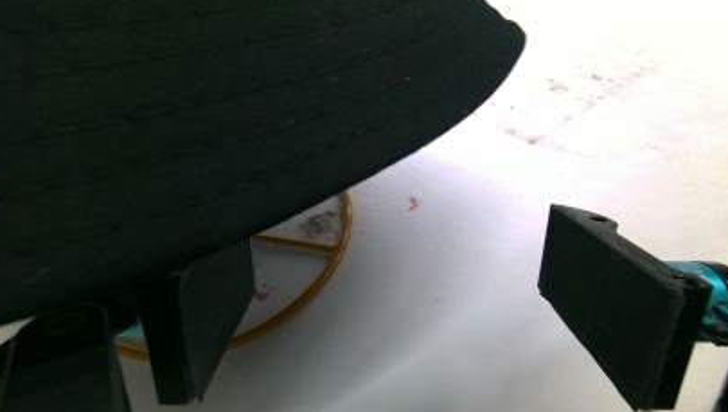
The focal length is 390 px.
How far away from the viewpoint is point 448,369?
0.512 ft

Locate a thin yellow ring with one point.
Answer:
(326, 261)

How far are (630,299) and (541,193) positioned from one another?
6.08 inches

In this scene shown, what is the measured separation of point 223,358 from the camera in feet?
0.576

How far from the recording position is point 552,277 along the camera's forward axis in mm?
103

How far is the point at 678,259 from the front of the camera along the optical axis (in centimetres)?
17.5

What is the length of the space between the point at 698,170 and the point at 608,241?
7.36 inches

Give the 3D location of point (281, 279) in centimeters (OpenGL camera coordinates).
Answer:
(-4.3, -3.8, -20.3)

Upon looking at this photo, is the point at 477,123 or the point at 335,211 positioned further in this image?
the point at 477,123

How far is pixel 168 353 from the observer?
0.067 m

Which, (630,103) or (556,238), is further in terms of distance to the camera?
(630,103)

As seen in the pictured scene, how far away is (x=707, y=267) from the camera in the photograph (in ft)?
0.259

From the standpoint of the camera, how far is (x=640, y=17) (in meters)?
0.360

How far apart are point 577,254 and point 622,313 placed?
1.8 cm

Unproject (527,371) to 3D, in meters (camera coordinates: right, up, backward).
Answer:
(0.063, -0.064, -0.151)

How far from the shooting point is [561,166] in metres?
0.231

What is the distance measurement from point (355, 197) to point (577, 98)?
0.586ft

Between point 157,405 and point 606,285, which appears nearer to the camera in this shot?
point 606,285
